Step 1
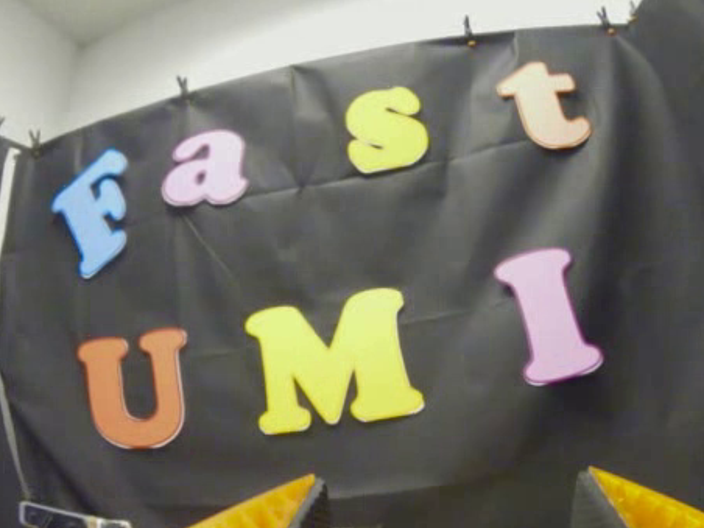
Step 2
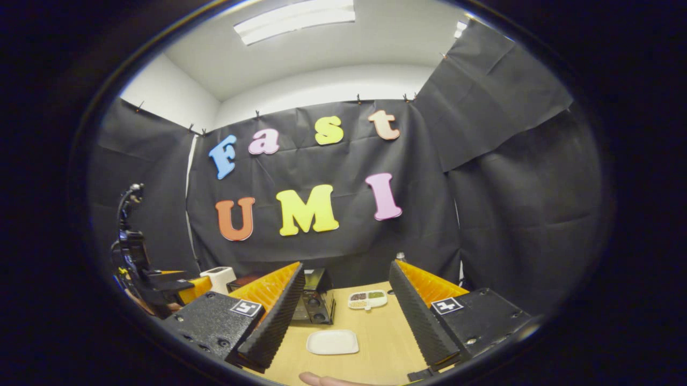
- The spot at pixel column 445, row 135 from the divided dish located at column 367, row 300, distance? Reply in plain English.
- roughly 111.4 centimeters
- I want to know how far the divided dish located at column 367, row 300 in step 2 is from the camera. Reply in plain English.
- Close to 58.7 centimeters.
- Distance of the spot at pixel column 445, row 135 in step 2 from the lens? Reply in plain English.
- The camera is 89.0 centimeters from the spot at pixel column 445, row 135 in step 2.
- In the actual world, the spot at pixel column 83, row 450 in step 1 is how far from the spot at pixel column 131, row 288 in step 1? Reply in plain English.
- That's roughly 48.7 centimeters.
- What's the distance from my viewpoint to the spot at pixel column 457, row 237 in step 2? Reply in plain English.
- It's about 86.4 centimeters away.
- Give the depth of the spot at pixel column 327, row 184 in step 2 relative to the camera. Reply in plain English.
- It's 103.9 centimeters away.
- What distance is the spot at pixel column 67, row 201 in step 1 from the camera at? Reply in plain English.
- Around 129.5 centimeters.
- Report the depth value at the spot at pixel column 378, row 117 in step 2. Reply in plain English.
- Estimated at 114.4 centimeters.
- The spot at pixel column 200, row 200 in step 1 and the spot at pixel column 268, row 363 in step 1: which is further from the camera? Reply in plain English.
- The spot at pixel column 200, row 200 in step 1 is farther.
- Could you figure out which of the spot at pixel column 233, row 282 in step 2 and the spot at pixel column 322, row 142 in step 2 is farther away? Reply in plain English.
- The spot at pixel column 322, row 142 in step 2 is further.
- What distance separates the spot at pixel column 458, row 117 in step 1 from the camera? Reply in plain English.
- 117.7 centimeters from the camera.
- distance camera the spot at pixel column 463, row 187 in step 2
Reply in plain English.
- It's roughly 80.5 centimeters from the lens.
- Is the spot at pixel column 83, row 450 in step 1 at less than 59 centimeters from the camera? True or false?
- False
